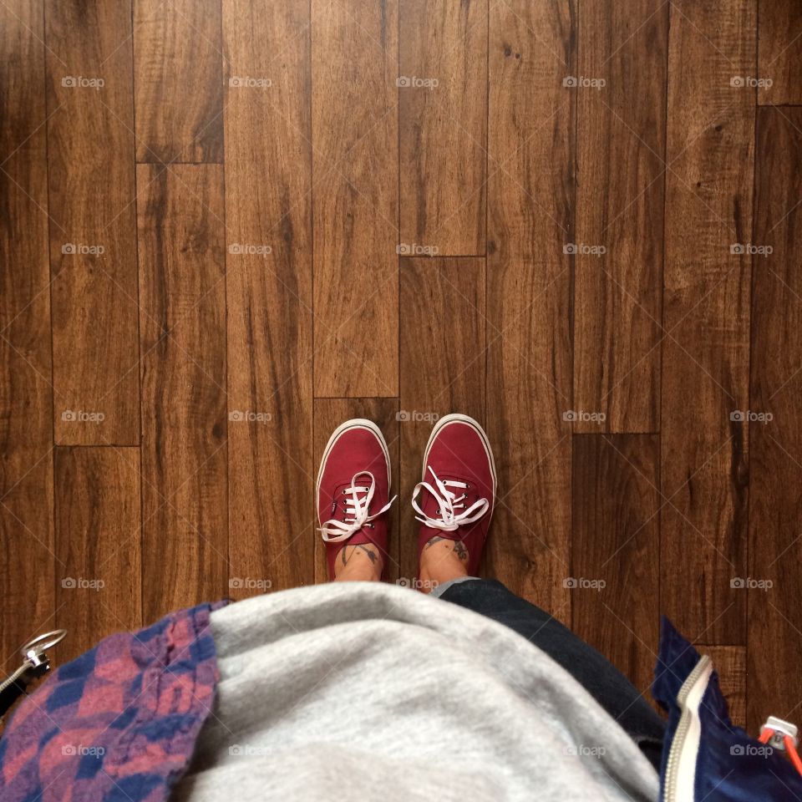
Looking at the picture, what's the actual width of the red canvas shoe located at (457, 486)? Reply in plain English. Around 106 mm across.
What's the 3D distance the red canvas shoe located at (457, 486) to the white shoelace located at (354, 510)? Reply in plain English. It's about 143 mm.
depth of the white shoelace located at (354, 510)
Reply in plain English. 1168 mm from the camera.
